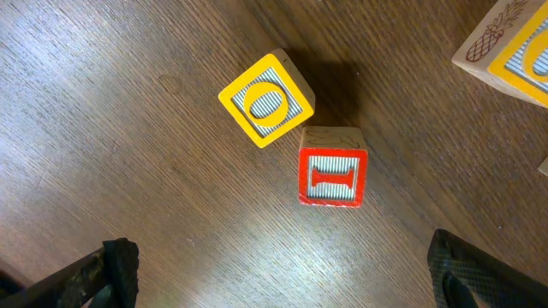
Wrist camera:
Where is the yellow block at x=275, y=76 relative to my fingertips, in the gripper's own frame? 1 millimeter to the right, 51 millimeters up and 44 millimeters forward
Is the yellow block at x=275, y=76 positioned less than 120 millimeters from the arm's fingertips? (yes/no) yes
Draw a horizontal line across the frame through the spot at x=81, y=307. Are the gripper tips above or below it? above
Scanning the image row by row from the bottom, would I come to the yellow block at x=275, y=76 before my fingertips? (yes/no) no
